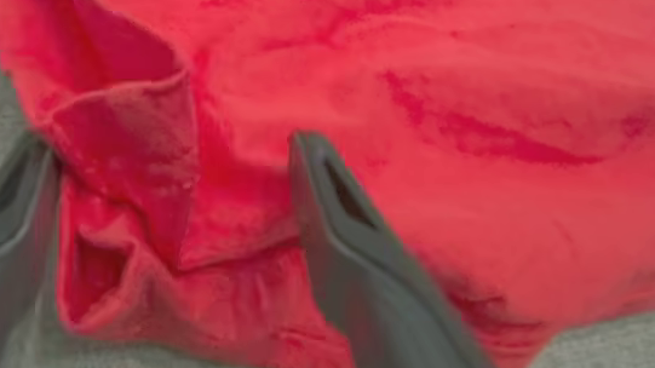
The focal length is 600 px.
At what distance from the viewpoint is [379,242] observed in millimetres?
84

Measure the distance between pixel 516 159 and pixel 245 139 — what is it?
0.073m

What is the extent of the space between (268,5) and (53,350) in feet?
0.287

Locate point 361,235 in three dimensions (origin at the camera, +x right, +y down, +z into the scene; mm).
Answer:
(4, 7, 85)

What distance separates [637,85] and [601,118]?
1.5cm

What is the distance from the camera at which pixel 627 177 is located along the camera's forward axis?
0.174 m

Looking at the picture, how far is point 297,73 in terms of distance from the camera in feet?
0.439

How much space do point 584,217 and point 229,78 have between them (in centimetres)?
8.5

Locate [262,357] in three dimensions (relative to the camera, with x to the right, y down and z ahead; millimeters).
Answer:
(-12, 32, 115)

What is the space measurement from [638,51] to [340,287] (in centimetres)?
14.1

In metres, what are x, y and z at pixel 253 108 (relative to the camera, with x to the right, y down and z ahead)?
(-0.015, -0.015, 0.120)

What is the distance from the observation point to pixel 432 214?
0.131 metres

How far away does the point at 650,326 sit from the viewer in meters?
0.173

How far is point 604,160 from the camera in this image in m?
0.172

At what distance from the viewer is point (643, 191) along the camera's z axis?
0.568 ft

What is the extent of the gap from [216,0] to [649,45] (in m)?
0.128

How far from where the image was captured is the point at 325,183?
0.301 feet

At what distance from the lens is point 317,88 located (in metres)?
0.133
